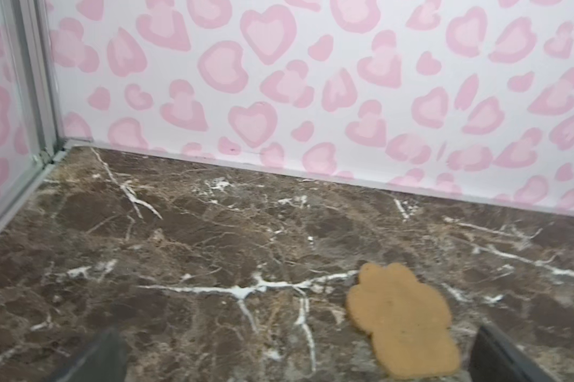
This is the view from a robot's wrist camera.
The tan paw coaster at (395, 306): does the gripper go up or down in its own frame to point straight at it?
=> Down.
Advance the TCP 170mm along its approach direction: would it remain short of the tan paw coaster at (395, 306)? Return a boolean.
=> True
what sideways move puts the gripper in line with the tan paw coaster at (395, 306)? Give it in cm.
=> 11cm right.
